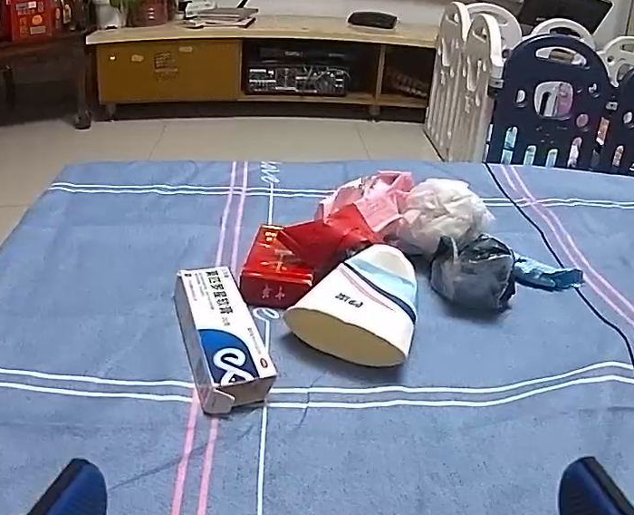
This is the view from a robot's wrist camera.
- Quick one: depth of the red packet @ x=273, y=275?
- 43.9 cm.
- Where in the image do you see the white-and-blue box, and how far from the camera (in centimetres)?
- x=223, y=339, 37.0 cm
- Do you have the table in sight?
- Yes.
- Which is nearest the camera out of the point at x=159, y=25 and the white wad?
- The white wad.
